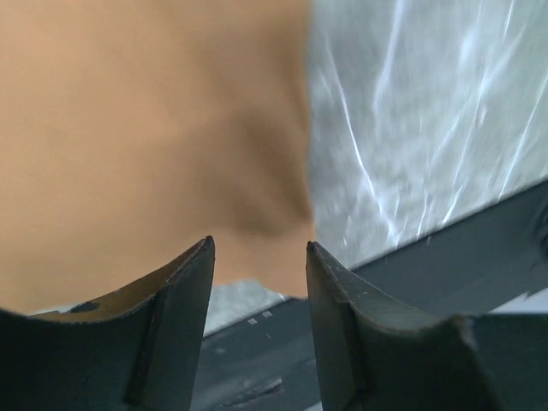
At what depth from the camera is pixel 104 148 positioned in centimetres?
15.8

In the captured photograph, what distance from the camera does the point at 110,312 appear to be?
0.069 m

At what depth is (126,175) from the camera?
166 millimetres

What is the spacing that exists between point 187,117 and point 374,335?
14.1 cm

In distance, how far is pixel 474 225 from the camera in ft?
0.847

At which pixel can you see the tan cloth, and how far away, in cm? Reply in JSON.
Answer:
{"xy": [145, 128], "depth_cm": 16.0}

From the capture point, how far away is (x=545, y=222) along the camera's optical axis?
281 mm

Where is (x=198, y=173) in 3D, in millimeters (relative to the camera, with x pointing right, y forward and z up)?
(-39, 177, 18)

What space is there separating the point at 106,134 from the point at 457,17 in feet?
0.646

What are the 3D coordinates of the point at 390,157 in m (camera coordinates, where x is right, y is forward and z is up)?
(0.073, 0.210, 0.031)

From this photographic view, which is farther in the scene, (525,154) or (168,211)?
(525,154)

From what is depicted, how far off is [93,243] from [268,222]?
0.315 ft

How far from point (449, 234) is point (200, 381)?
213 mm

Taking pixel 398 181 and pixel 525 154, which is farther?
pixel 525 154

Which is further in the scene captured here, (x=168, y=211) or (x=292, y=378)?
(x=292, y=378)

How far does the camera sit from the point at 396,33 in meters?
0.178

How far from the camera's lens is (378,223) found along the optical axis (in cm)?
22.9

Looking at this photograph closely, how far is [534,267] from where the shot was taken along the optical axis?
305mm
